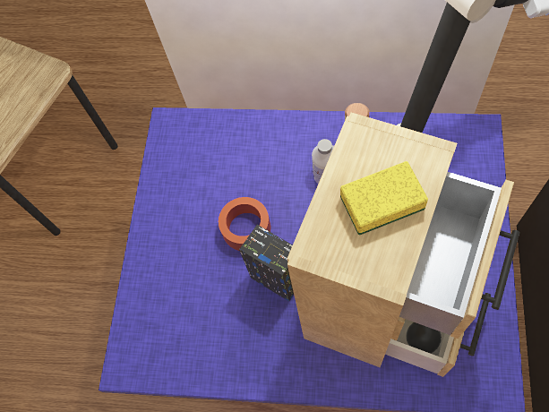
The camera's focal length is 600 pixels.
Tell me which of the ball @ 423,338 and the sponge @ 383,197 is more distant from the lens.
The ball
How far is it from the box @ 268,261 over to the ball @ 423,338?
327 millimeters
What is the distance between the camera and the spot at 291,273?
851 millimeters
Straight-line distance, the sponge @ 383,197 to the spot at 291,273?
168 millimeters
